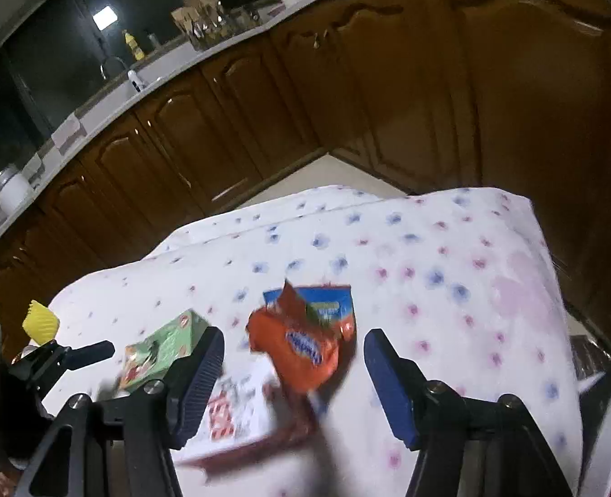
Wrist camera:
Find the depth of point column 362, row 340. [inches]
6.1 inches
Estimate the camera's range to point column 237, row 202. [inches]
52.7 inches
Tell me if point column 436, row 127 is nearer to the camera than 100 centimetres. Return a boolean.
true
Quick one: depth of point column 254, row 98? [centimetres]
110.8 centimetres
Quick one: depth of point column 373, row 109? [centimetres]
79.1 centimetres
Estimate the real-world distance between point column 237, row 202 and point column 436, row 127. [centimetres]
99.8 centimetres
